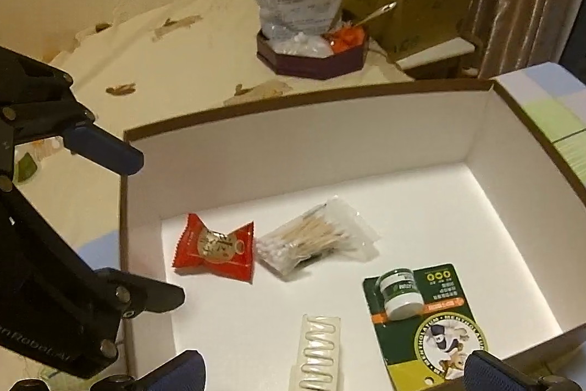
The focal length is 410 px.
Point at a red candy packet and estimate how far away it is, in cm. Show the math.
Location: (217, 248)
Edge pixels: (177, 243), (253, 252)
Span in the image = sqrt((253 - 177)**2 + (252 - 243)**2) = 77 px
Real span ~ 6.8 cm
Distance from the camera = focal length * real span / span in the image = 410 * 6.8 / 77 = 36.2 cm
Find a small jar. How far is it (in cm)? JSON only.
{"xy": [401, 295], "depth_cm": 31.1}
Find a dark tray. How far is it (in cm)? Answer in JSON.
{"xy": [312, 65], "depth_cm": 95.1}
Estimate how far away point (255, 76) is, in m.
0.981
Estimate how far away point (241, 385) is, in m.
0.297
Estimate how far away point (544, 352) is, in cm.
23.2
